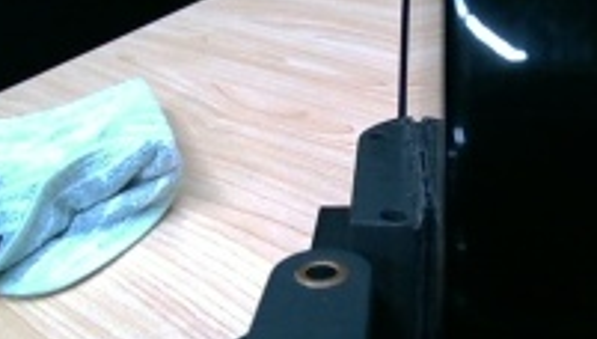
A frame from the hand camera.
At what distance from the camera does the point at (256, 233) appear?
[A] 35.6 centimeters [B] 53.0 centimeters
[A]
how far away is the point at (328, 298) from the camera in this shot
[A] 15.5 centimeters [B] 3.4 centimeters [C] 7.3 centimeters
[C]
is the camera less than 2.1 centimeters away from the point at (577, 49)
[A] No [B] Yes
[A]
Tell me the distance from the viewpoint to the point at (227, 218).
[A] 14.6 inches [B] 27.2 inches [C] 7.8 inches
[A]
